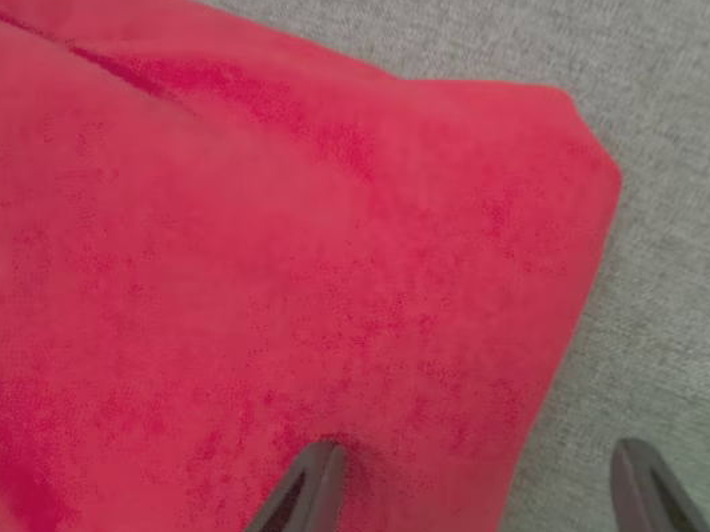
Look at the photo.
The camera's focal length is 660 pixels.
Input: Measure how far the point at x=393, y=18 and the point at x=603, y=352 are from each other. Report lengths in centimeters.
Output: 9.5 cm
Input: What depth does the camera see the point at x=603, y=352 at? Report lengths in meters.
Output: 0.131 m
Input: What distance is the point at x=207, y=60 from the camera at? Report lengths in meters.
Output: 0.146 m
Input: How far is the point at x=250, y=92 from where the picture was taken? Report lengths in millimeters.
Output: 136 mm
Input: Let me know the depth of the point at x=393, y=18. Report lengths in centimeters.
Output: 16.6 cm
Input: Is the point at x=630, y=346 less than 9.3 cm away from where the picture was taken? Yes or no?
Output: No
